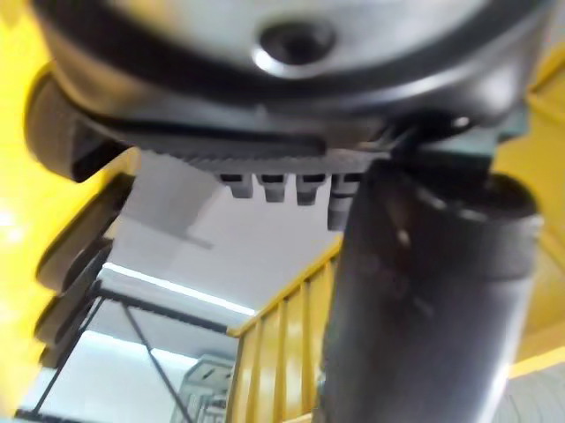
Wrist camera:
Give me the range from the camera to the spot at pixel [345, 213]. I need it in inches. 4.5 inches
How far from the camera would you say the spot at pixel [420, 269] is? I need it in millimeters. 45 millimeters
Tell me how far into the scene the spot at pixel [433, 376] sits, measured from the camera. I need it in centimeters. 4.5 centimeters
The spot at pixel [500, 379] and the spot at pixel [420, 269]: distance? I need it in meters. 0.021 meters
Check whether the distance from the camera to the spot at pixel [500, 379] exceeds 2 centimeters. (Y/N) Y
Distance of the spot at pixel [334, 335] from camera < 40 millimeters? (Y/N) N
